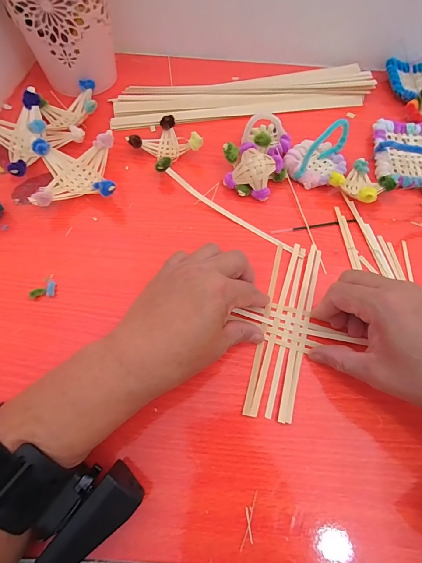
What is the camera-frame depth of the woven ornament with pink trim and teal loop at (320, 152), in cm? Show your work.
Edge pixels: (284, 166), (349, 127)
Physical size parallel to the image plane: about 8.4 cm
Size in the image = sqrt((349 - 284)^2 + (166 - 127)^2) = 76 px
Focal length: about 310 px
Depth = focal length * physical size / size in the image = 310 * 8.4 / 76 = 34.3 cm
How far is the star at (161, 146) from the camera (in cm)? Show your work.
Edge pixels: (155, 168), (202, 138)
Physical size parallel to the image plane: about 6.6 cm
Size in the image = sqrt((202 - 155)^2 + (168 - 138)^2) = 56 px
Depth = focal length * physical size / size in the image = 310 * 6.6 / 56 = 36.5 cm
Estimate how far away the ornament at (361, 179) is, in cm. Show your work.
Edge pixels: (329, 179), (396, 185)
Physical size parallel to the image plane: about 7.4 cm
Size in the image = sqrt((396 - 329)^2 + (185 - 179)^2) = 67 px
Depth = focal length * physical size / size in the image = 310 * 7.4 / 67 = 34.2 cm
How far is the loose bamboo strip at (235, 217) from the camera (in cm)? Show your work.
Edge pixels: (165, 170), (291, 253)
Physical size parallel to the image plane: about 15.6 cm
Size in the image = sqrt((291 - 165)^2 + (253 - 170)^2) = 151 px
Depth = focal length * physical size / size in the image = 310 * 15.6 / 151 = 32.0 cm
